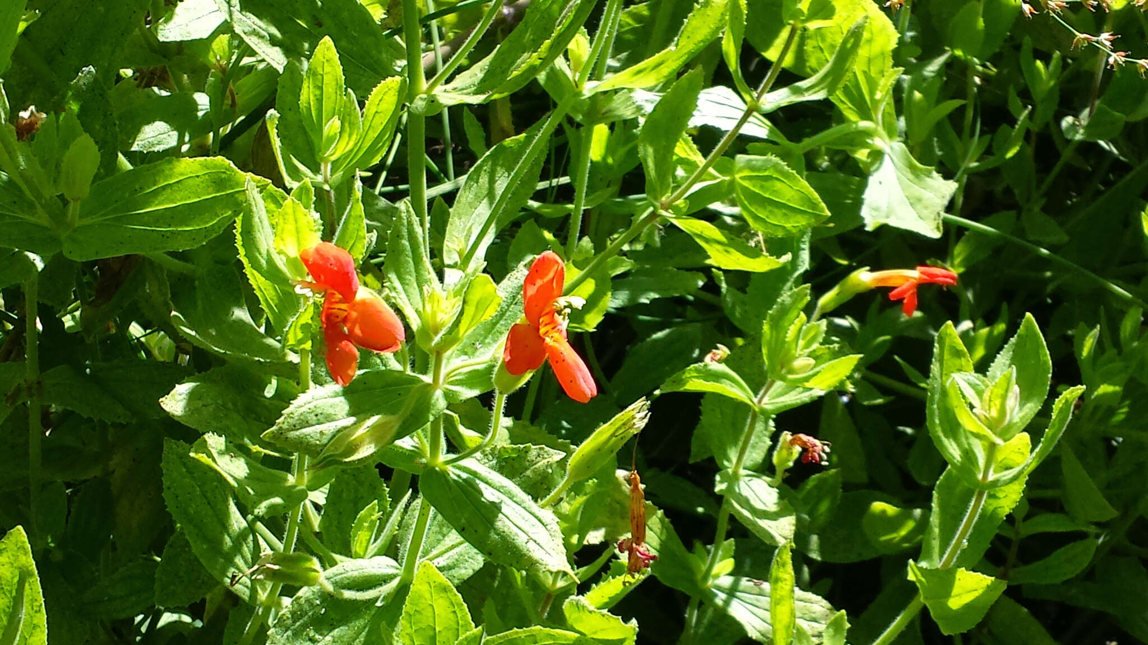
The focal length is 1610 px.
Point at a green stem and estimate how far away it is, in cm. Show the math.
Position in the image: (692, 177)
Edge pixels: (570, 291), (798, 26)
Apparent size = sqrt((798 - 570)**2 + (291 - 26)**2) = 350 px
Actual size ~ 11.0 cm
Distance from the camera = focal length * actual size / apparent size = 1610 * 11.0 / 350 = 50.6 cm
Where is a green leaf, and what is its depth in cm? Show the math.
Position in the image: (157, 208)
Edge pixels: (63, 238), (245, 180)
Apparent size = sqrt((245 - 63)**2 + (238 - 180)**2) = 191 px
Actual size ~ 5.2 cm
Distance from the camera = focal length * actual size / apparent size = 1610 * 5.2 / 191 = 43.8 cm
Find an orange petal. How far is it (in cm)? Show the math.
Position in the image: (542, 286)
Edge pixels: (529, 321), (555, 252)
Apparent size = sqrt((555 - 529)**2 + (321 - 252)**2) = 74 px
Actual size ~ 1.9 cm
Distance from the camera = focal length * actual size / apparent size = 1610 * 1.9 / 74 = 41.3 cm
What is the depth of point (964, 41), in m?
0.642
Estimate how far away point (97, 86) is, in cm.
47.2
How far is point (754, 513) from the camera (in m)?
0.557
